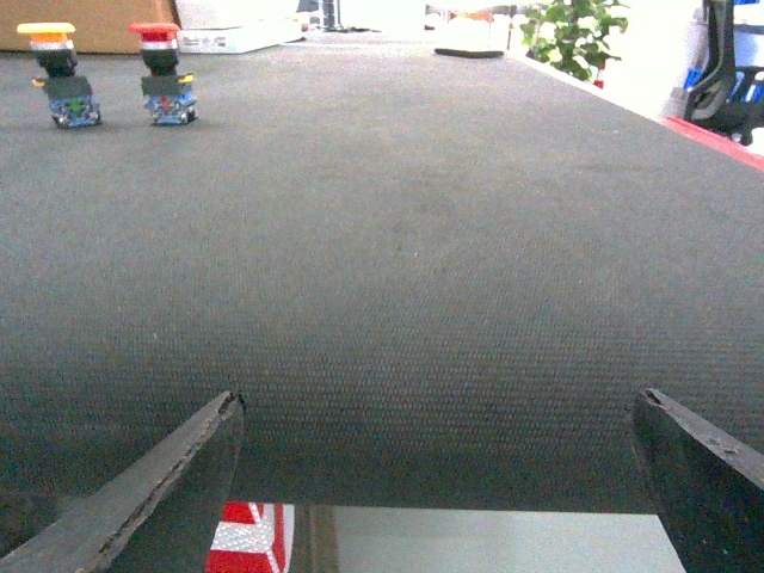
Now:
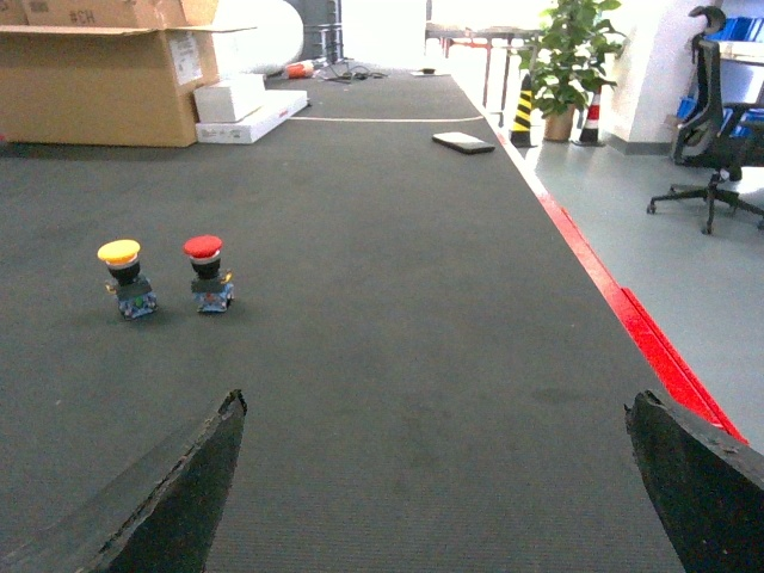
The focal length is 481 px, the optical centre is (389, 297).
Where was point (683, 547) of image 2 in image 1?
on the gripper
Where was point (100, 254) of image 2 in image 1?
[19, 27]
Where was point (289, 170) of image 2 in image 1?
[277, 64]
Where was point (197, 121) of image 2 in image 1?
[178, 28]
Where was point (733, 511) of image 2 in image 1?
on the gripper
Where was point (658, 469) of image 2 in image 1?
on the gripper
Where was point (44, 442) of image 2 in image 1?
out of view
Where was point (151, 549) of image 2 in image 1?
on the gripper
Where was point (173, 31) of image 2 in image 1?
out of view
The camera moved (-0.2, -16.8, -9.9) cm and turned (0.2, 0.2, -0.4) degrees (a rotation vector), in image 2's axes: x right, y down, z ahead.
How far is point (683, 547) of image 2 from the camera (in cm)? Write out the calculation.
Same point in image 1: it moves with the camera, so can't triangulate
Depth: about 8.2 cm
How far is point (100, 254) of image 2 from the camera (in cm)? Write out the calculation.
Same point in image 1: (19, 27)
Lens distortion: small
With the camera's turn undone = (19, 27) rotated by (-0.2, -0.2, 0.4) degrees = (19, 26)
Parallax in y = 26 - 254 = -228 px
Pixels from centre = 26 - 297 = -271 px
Depth = (focal length * move down - pixels from centre * move ahead) / parallax = (481 * (-16.8) - (-271) * (-9.9)) / (-228) = (-8080.8 - 2682.9) / (-228) = -10763.7 / (-228) = 47.2 cm
